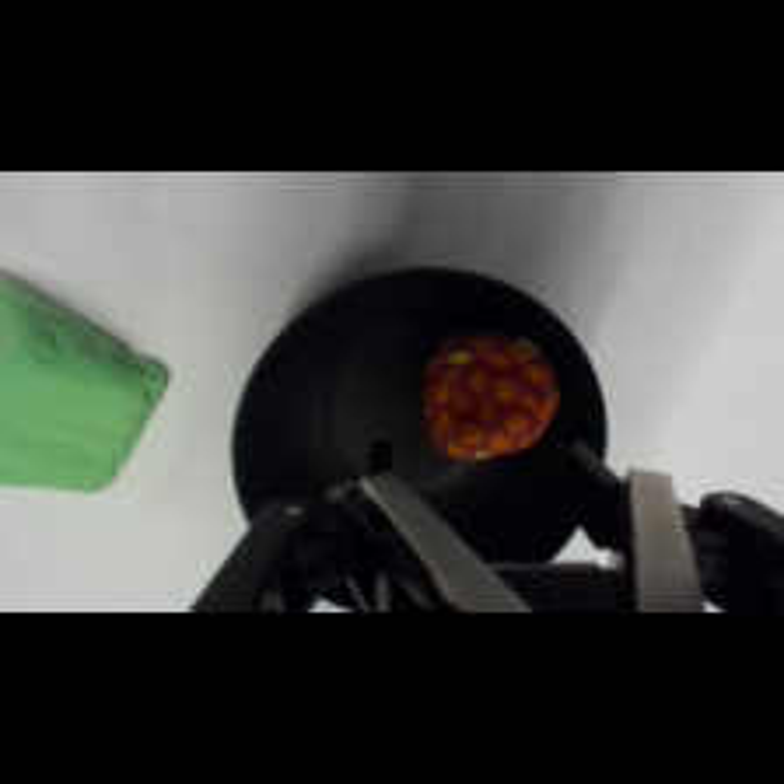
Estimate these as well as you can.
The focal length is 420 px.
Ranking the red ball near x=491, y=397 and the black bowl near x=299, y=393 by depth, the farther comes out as the black bowl.
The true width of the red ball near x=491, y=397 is 6 cm.
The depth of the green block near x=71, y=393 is 20 cm.
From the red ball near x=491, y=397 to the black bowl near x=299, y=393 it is 10 cm.
